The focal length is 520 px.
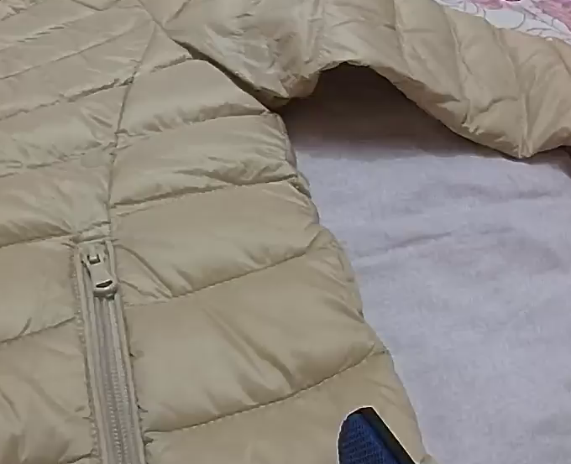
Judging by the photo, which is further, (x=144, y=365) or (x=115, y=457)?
(x=144, y=365)

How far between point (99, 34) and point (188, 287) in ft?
0.644

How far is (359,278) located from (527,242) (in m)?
0.096

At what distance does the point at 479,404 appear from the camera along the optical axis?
0.176m

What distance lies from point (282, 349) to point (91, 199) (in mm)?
99

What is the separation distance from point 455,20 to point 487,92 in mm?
77

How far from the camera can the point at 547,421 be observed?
173 mm

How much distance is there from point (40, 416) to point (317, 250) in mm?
109

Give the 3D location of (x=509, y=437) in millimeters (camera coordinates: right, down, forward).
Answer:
(88, 71, 167)

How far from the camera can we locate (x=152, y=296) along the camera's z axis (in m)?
0.164

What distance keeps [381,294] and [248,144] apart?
8.5 cm

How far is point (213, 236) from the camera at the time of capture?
18.5cm

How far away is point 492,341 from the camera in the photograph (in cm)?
19.7

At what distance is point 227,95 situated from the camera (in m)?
0.245

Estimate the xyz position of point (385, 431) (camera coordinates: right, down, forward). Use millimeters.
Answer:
(24, 42, 105)

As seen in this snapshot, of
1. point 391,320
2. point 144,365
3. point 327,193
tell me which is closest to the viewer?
point 144,365

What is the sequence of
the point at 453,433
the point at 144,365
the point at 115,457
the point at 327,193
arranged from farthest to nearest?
1. the point at 327,193
2. the point at 453,433
3. the point at 144,365
4. the point at 115,457

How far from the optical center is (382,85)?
0.299 metres

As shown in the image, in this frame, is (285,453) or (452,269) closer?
(285,453)

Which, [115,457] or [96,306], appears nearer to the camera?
[115,457]

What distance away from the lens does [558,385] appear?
0.607 feet

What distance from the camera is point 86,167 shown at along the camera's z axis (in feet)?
0.677

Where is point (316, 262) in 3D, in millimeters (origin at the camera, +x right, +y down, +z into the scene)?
(11, 10, 180)
